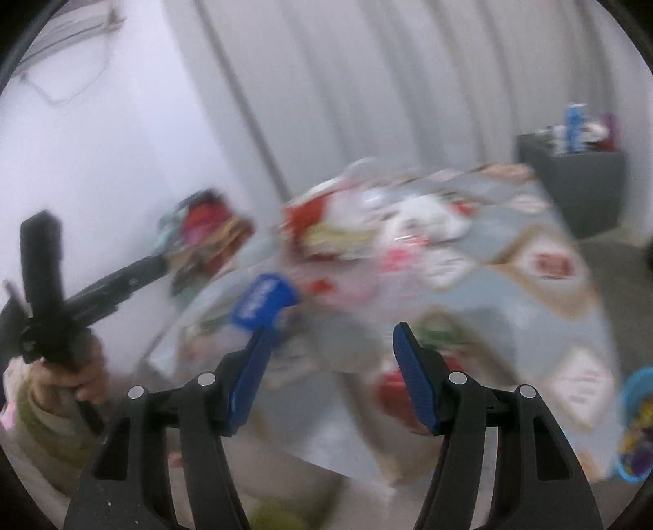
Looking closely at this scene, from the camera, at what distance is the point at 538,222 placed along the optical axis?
0.943 ft

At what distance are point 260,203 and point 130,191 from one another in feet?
2.46

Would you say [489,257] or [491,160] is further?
[491,160]

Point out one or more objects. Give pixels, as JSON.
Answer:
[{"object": "blue basin", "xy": [630, 424]}]

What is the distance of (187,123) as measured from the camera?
0.97 metres

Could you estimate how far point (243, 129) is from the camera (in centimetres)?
123.4

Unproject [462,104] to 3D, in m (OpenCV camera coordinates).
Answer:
(0.558, -0.702, 0.792)

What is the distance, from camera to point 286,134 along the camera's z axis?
1276 millimetres

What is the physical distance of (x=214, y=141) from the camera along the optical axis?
3.568ft

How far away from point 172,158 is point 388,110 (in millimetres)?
1089

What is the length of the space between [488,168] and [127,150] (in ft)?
4.79

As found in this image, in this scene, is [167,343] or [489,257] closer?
[489,257]

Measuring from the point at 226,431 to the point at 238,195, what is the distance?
1.38 metres

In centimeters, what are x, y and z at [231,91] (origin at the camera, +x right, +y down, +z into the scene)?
(-55.3, -100.8, 108.0)

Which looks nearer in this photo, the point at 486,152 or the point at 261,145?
the point at 486,152

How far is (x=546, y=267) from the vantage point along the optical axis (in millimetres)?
232

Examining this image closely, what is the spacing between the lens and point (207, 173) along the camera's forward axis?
1.15 metres

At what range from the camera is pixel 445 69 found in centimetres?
72.4
